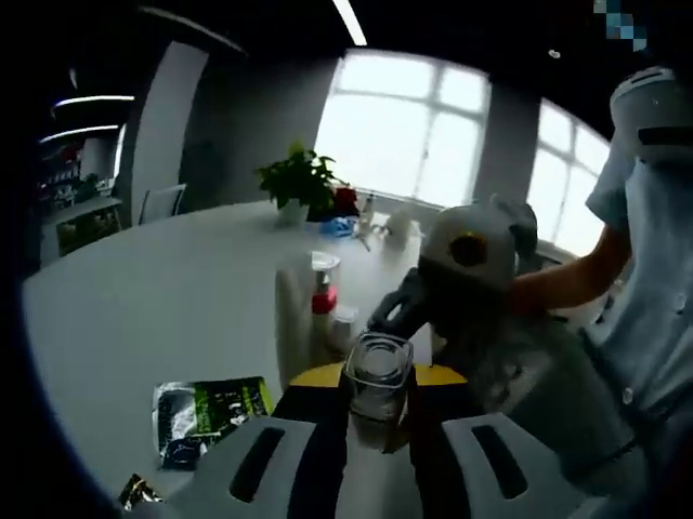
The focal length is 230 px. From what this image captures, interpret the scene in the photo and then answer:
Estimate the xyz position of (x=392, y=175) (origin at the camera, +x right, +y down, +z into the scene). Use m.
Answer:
(0.232, -0.877, 2.096)

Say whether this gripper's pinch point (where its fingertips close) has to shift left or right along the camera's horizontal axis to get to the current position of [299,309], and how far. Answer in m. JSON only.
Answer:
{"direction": "left", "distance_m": 0.051}

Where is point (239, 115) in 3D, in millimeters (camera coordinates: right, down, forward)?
(-1523, -1788, 1955)

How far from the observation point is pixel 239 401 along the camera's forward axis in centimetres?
20.1

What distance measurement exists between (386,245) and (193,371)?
2.628ft

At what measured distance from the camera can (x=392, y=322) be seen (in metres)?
0.163

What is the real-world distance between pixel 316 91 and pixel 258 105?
28.17 inches

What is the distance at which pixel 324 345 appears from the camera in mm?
219

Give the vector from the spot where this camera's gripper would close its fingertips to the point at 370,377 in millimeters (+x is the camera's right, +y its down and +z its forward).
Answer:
(4, -2, -34)

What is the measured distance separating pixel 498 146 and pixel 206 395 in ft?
8.285

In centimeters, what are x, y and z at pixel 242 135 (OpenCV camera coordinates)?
(-146.3, -151.0, 203.8)

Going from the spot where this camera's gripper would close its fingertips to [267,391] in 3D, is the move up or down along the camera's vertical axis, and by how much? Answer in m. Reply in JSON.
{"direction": "down", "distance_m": 0.102}

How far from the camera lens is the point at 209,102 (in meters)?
1.879

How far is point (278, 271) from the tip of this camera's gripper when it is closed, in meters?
0.074

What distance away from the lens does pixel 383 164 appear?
2071 millimetres

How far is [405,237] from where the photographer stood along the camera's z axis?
96.9 centimetres

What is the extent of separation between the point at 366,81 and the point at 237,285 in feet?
7.816

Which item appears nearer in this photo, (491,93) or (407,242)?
(407,242)

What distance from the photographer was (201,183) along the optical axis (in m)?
2.241

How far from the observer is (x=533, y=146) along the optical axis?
167.2 centimetres

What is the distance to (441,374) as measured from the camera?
0.090m

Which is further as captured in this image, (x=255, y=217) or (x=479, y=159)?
(x=479, y=159)

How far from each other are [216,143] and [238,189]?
29.99 inches

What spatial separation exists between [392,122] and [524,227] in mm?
2258

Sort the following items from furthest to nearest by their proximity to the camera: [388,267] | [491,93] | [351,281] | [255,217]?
[491,93] → [255,217] → [388,267] → [351,281]

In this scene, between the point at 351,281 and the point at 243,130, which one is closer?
the point at 351,281

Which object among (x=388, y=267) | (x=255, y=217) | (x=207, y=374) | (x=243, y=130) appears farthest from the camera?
(x=243, y=130)
